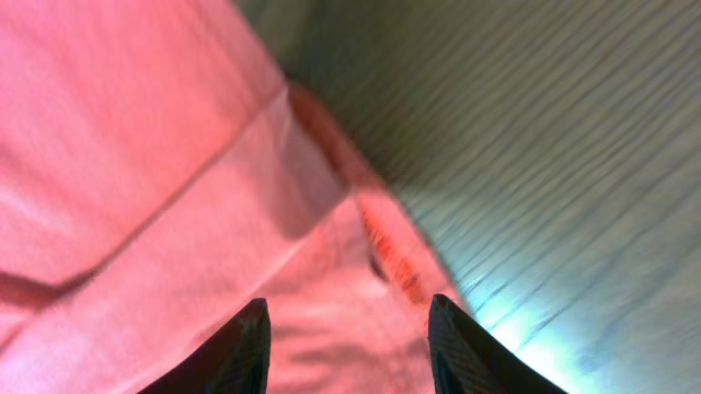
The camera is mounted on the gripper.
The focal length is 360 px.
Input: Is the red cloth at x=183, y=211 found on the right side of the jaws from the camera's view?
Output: No
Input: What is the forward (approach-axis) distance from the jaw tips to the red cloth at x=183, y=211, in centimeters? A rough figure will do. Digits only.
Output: 7
